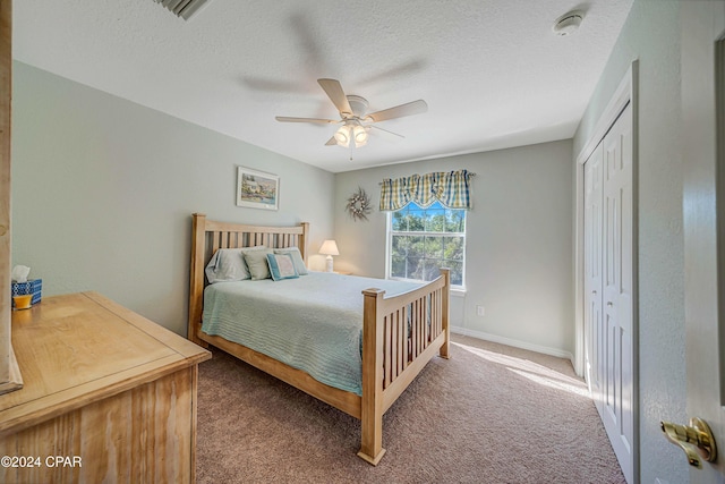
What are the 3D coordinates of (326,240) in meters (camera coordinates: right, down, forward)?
(-0.61, -0.02, 4.38)

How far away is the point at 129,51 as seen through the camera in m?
1.67

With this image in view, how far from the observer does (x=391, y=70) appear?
1790 mm

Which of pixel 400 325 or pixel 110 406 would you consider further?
pixel 400 325

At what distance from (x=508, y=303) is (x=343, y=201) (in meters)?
2.94

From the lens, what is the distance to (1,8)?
61cm

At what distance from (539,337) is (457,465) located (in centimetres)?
216

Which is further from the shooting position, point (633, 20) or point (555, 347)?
point (555, 347)

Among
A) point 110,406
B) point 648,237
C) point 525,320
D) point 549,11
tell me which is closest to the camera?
point 110,406

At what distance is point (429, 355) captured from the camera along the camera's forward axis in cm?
230

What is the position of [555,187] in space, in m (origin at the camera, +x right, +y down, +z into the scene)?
(2.17, -0.61, 2.89)

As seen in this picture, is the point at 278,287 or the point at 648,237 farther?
the point at 278,287

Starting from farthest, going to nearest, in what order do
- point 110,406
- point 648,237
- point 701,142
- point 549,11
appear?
point 549,11
point 648,237
point 110,406
point 701,142

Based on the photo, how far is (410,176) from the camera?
386cm

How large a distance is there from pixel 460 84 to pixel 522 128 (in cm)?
116

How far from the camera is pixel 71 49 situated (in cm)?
167

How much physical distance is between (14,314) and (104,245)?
1229 millimetres

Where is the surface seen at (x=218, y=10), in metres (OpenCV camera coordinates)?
(-0.76, -1.22, 1.36)

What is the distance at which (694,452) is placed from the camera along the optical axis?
1.60ft

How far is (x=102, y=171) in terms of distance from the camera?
2.18m

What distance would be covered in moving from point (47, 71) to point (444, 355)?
4149 millimetres

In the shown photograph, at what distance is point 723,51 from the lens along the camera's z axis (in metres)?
0.45

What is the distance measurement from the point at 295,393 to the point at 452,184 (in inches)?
119
